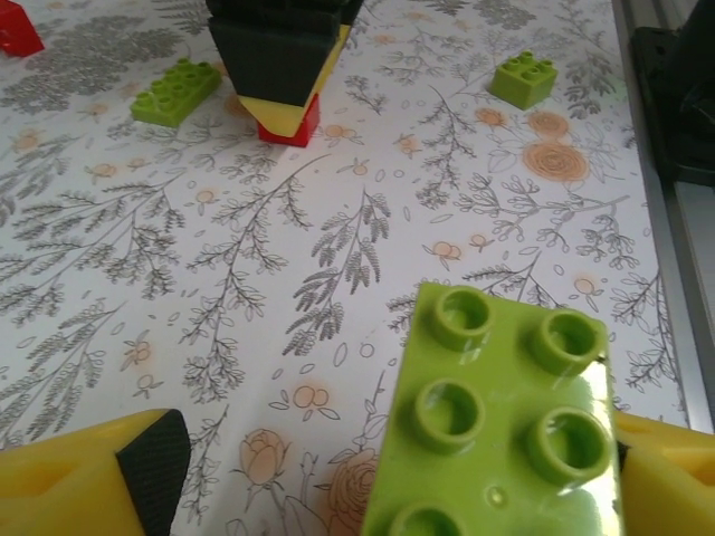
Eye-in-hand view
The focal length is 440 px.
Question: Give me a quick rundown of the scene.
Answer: A close-up wrist or gripper view over a white surface printed with grey foliage and peach flowers. A green toy brick sits large in the foreground by yellow and black gripper fingers, with more green and red pieces further back. Another black and yellow gripper-like part reaches in at the top, near a red block.

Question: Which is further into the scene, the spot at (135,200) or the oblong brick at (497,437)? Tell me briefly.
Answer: I think the spot at (135,200).

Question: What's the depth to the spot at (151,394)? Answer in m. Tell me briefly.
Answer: Roughly 0.17 m from the viewpoint.

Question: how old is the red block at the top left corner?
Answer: Can't tell its age from a photo

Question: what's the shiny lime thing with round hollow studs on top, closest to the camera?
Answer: A toy building brick

